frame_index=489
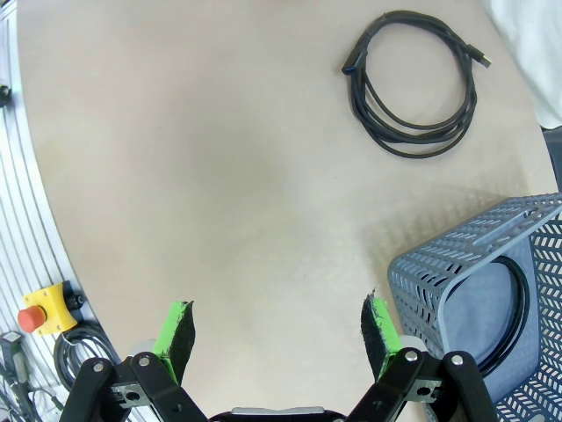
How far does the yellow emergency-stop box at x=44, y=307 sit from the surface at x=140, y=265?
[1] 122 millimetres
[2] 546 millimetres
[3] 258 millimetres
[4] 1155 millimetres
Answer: 3
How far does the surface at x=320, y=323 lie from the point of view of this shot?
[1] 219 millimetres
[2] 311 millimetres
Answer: 2
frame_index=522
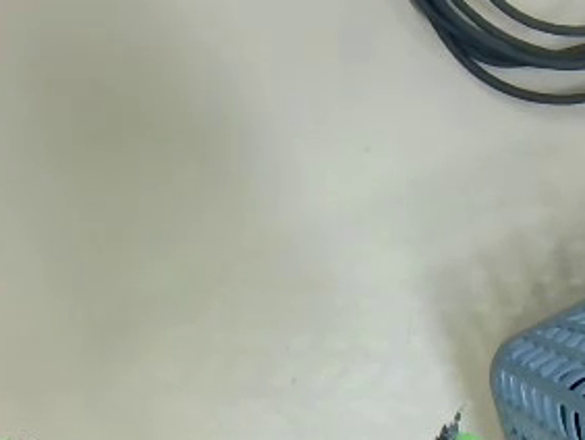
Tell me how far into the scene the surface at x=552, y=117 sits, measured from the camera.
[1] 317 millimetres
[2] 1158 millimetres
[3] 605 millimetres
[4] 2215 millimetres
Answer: 1
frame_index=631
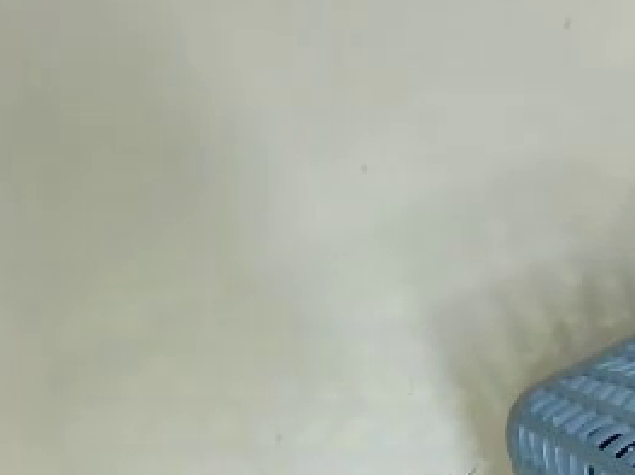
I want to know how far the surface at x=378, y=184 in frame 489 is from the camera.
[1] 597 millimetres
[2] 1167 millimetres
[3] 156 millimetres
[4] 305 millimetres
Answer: 4
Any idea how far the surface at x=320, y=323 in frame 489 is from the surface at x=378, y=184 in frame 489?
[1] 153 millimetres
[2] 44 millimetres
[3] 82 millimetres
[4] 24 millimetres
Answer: 1
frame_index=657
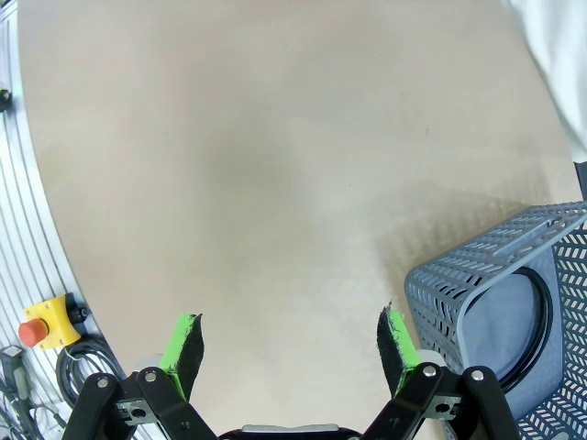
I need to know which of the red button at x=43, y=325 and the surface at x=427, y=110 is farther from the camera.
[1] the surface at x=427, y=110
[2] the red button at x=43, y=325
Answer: 2
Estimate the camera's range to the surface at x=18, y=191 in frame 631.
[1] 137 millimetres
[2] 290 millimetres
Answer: 2
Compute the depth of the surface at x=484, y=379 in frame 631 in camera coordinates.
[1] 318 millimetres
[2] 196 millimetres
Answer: 1
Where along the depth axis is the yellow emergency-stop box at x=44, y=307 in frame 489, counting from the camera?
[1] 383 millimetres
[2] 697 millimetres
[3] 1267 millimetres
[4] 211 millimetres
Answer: 1
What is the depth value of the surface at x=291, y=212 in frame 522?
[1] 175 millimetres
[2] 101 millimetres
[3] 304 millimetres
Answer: 3
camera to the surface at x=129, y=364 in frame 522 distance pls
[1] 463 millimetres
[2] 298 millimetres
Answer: 2
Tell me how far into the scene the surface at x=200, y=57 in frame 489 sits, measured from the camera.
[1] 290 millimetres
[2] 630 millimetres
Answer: 1
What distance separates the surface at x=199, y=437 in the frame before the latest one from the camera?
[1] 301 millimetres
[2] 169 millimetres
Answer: 1
